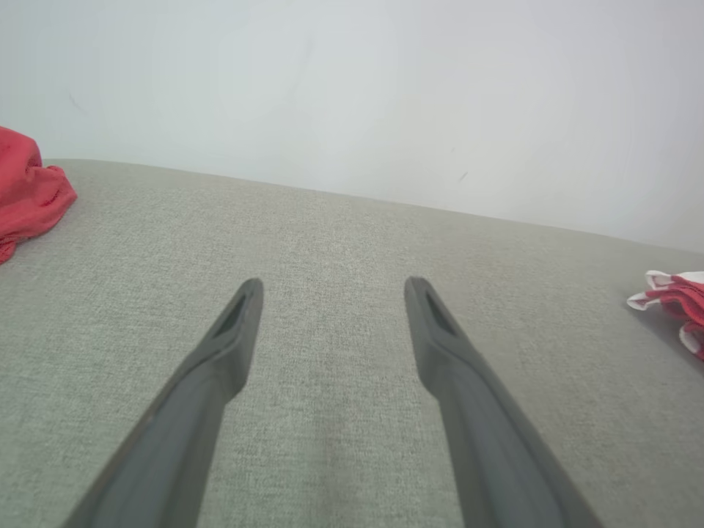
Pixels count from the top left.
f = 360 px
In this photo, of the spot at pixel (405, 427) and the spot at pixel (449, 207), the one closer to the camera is the spot at pixel (405, 427).
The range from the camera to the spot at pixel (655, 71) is 51.8 centimeters.
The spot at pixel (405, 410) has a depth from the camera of 17.3 centimeters.
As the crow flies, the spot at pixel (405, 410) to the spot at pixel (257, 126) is 45.8 centimeters.
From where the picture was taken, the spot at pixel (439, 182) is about 57.6 centimeters away.
